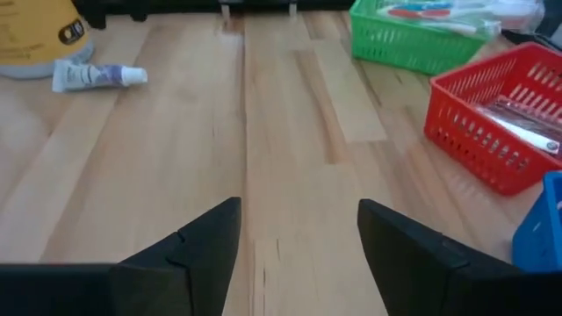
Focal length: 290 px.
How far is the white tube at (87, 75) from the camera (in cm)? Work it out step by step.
Real size ≈ 9.9 cm
Edges: (54, 75), (147, 75)
Size in pixels = 147 - 54 = 93 px
Distance = focal length × real size / size in pixels = 290 × 9.9 / 93 = 30.9 cm
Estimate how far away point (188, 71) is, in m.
0.34
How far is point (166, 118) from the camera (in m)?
0.28
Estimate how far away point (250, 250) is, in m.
0.20
